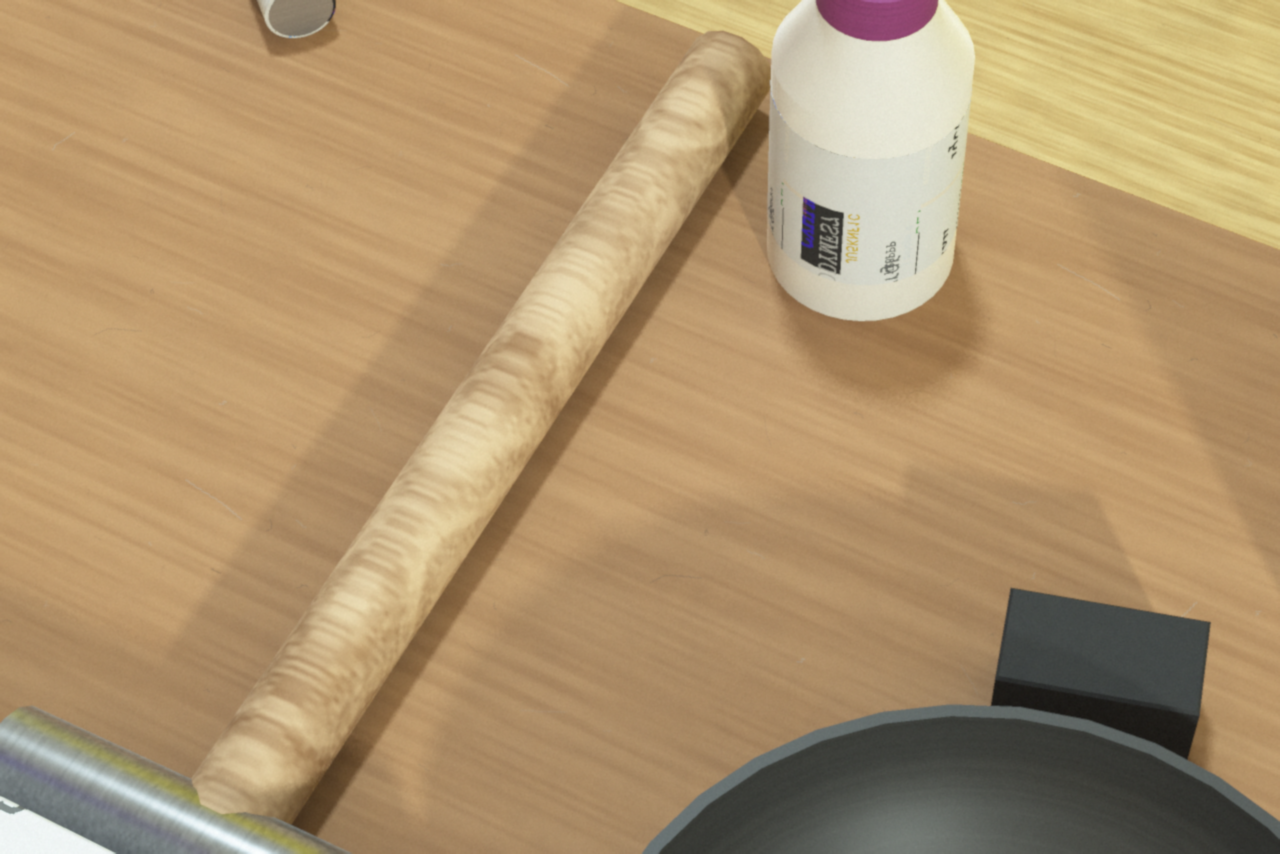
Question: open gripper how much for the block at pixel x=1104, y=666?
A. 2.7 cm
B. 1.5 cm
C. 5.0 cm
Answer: A. 2.7 cm

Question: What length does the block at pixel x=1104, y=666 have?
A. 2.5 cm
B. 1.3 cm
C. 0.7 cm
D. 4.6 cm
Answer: D. 4.6 cm

